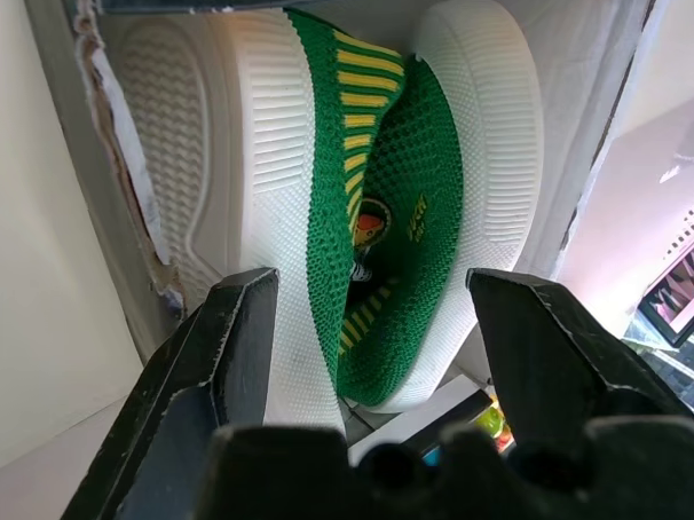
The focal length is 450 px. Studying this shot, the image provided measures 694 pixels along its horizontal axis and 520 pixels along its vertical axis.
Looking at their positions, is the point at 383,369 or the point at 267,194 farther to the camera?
the point at 383,369

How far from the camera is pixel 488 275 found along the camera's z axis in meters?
0.102

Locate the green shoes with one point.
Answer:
(377,218)

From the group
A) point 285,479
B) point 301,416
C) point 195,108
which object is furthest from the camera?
point 301,416

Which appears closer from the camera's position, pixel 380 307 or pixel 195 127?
pixel 195 127

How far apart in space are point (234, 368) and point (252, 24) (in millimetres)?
60

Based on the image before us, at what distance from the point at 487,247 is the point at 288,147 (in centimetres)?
6.8

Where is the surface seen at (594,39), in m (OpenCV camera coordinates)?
(0.065, -0.057, 0.118)

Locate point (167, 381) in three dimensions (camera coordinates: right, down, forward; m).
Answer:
(-0.025, 0.017, 0.062)

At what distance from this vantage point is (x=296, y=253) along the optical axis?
0.105m

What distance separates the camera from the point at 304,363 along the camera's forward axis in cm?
11.9

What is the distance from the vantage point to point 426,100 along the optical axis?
12.7 cm

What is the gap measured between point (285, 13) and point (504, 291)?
2.74 inches

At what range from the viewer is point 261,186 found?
3.67 inches

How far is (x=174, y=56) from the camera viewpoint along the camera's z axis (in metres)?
0.082

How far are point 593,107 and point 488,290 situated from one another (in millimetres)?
68

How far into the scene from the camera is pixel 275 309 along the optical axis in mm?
102

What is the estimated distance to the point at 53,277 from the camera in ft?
0.377
